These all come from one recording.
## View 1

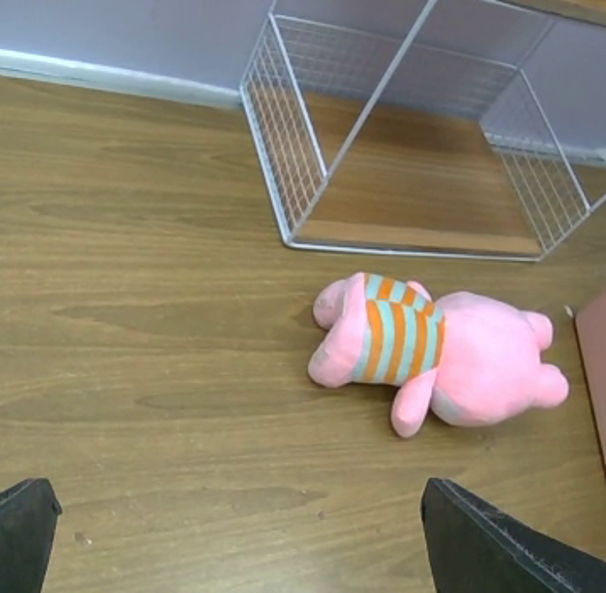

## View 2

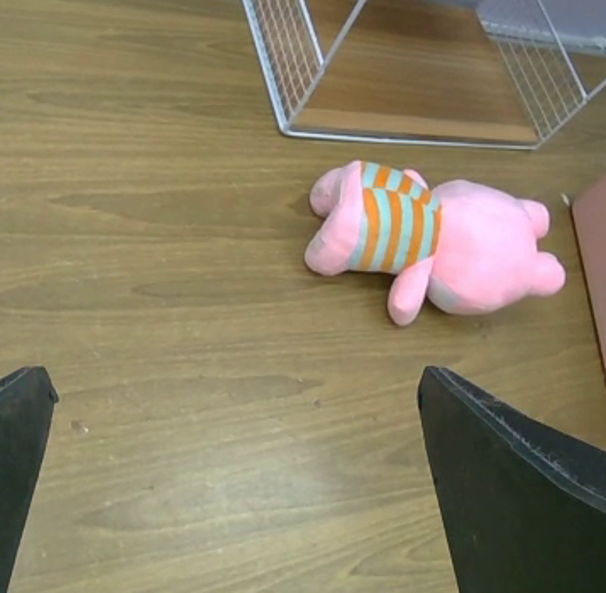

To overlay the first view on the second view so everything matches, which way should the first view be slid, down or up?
Up

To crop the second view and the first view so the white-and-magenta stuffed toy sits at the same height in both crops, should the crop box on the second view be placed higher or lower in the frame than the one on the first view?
Higher

